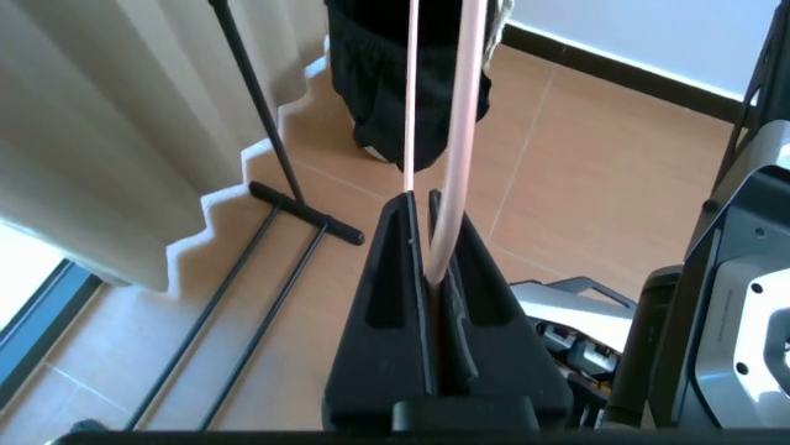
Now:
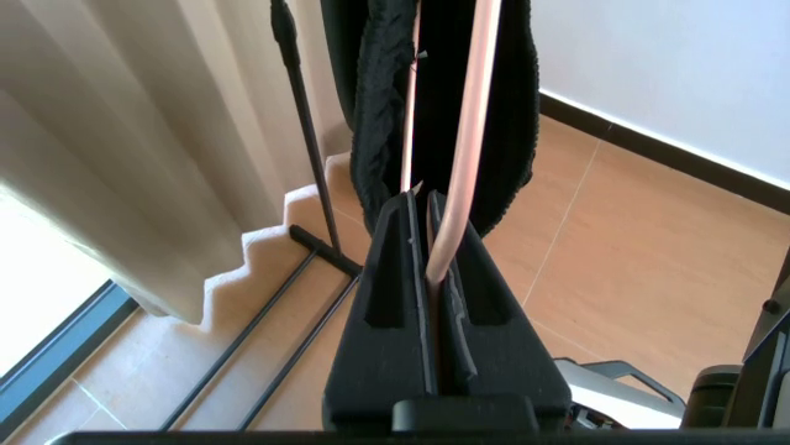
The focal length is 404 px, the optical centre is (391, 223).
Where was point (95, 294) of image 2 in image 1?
[53, 274]
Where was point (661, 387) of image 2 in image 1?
[618, 296]
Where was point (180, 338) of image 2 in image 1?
[150, 306]
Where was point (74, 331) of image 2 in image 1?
[36, 316]
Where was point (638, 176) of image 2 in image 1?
[593, 97]
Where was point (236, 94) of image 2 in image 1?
[164, 44]
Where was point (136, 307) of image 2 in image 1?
[100, 282]
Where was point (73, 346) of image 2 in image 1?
[38, 331]
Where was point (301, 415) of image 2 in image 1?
[287, 367]
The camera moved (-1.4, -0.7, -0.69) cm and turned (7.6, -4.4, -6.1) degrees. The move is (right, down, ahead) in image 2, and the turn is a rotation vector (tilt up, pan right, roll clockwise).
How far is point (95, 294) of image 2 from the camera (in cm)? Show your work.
In image 1: (53, 274)
Lens distortion: small
Without the rotation = (53, 274) rotated by (-7.6, 4.4, 6.1) degrees = (91, 291)
Parallax in x = 91 - 95 = -4 px, too small to triangulate
Depth by eye ≈ 115.6 cm
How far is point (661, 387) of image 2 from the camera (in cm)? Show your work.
In image 1: (618, 296)
Lens distortion: small
Without the rotation = (618, 296) rotated by (-7.6, 4.4, 6.1) degrees = (658, 386)
Parallax in x = 658 - 661 = -3 px, too small to triangulate
Depth by eye ≈ 87.0 cm
